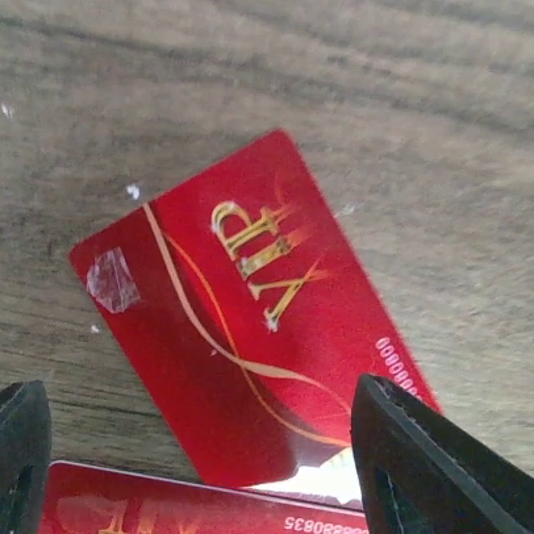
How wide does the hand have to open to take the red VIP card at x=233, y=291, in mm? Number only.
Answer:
53
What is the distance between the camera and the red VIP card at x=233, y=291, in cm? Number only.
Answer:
11
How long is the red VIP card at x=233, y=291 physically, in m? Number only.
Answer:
0.08
